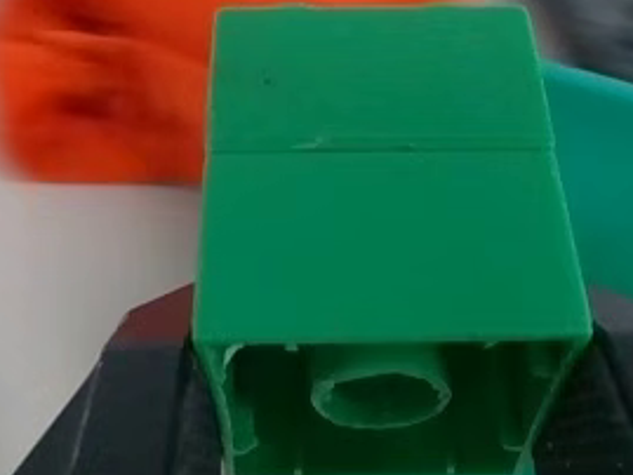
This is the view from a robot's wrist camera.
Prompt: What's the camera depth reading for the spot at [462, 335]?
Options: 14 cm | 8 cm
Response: 8 cm

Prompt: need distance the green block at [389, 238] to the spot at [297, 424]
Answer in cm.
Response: 2 cm

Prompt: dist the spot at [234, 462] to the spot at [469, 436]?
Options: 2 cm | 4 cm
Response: 2 cm

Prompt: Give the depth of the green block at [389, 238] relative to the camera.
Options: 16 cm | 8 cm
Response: 8 cm

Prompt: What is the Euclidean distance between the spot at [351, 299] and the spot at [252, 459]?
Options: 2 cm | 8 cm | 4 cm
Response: 2 cm

